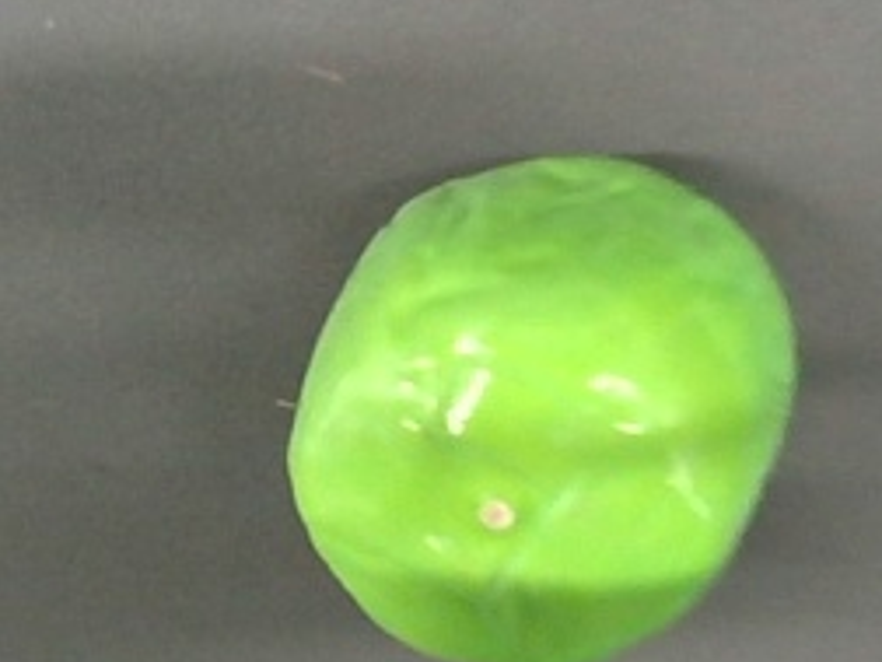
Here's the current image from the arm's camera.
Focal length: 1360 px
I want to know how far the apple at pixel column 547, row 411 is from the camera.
169 millimeters

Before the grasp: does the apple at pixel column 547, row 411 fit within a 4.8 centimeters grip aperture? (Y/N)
N

